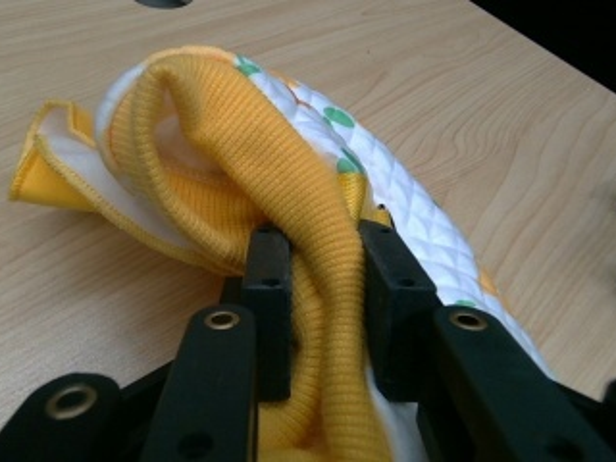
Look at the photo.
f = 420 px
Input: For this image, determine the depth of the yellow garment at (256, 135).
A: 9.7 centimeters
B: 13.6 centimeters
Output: A: 9.7 centimeters
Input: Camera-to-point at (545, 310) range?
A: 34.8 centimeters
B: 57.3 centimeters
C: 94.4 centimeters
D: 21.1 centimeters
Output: D: 21.1 centimeters
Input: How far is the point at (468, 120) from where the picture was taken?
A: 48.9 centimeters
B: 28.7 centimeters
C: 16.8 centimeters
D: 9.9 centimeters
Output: B: 28.7 centimeters
